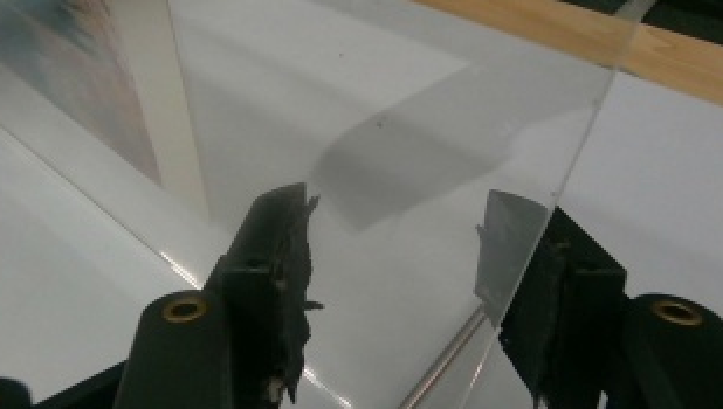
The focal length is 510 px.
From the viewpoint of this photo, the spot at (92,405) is 2.5 in away.
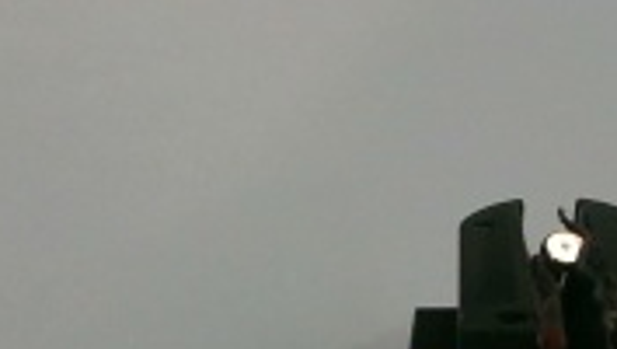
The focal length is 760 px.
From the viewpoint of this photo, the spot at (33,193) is 7.6 in away.
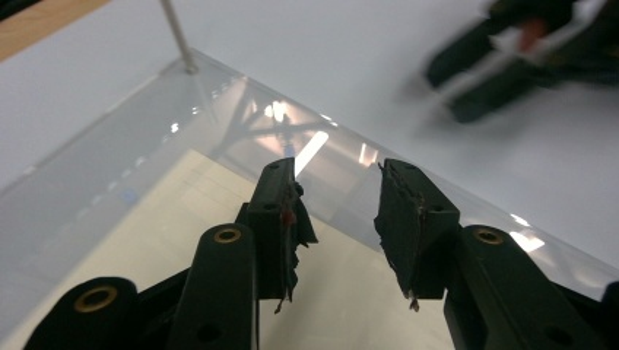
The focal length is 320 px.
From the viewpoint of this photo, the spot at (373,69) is 8.8 in away.
